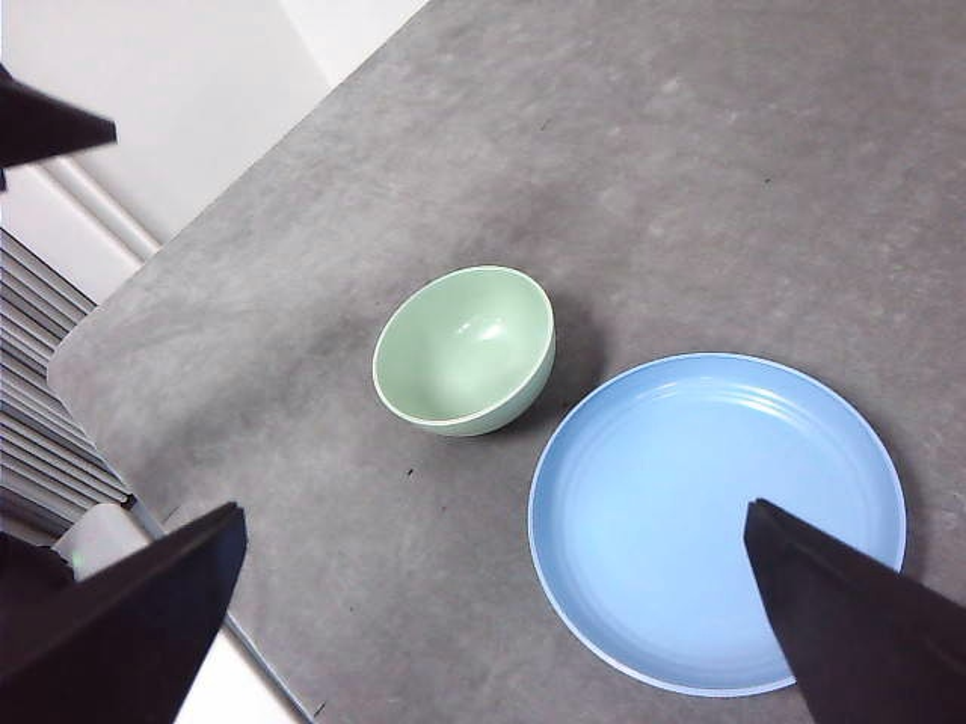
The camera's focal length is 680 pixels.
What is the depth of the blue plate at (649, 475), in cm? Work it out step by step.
True size ≈ 19.7 cm
Edges: (590, 647), (826, 388)
Apparent size = √((826 − 590)² + (647 − 388)²) = 350 px
Distance from the camera = focal length × true size ÷ apparent size = 680 × 19.7 ÷ 350 = 38.3 cm
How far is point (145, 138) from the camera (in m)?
1.203
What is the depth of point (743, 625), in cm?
35.5
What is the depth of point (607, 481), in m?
0.421
